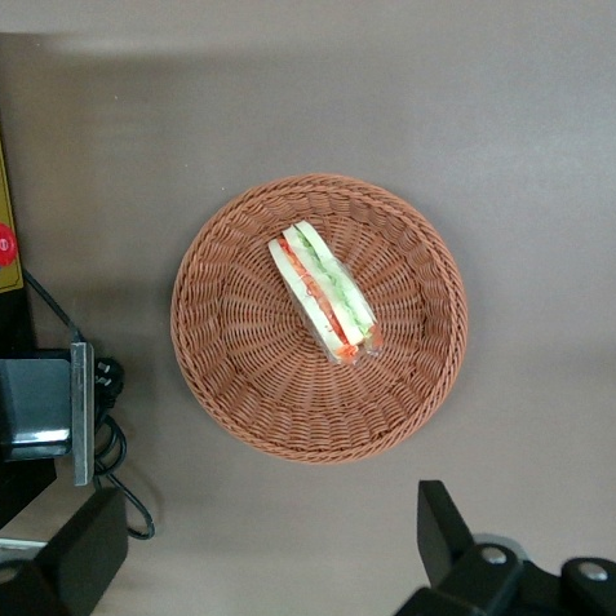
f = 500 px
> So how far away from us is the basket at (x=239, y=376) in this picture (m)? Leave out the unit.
0.552
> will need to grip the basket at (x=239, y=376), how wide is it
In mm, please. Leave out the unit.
293
